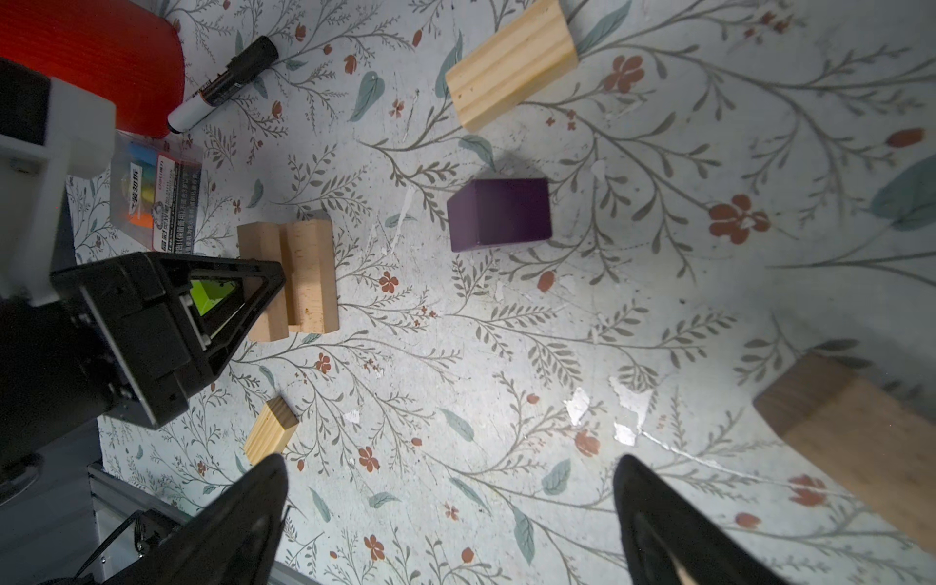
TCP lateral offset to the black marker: left: 6.9 inches
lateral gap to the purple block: right: 1.0 inches
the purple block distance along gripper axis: 3.7 inches
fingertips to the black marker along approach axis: 9.4 inches
